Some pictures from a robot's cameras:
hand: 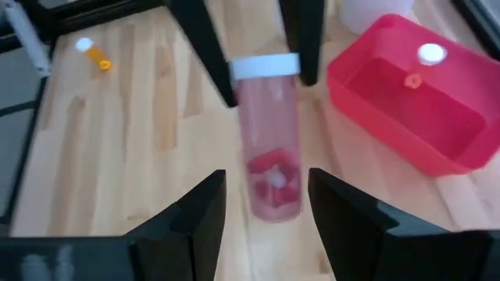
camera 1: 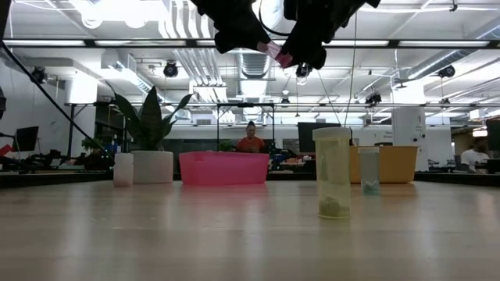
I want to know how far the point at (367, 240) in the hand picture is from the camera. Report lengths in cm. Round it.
Around 7 cm
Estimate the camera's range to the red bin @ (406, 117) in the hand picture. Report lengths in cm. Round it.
Around 33 cm
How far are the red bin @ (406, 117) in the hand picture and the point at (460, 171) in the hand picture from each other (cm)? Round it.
Around 10 cm
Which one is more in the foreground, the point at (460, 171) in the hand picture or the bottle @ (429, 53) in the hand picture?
The point at (460, 171) in the hand picture
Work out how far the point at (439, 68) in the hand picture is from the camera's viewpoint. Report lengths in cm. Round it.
Around 31 cm
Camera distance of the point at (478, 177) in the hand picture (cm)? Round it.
Around 29 cm
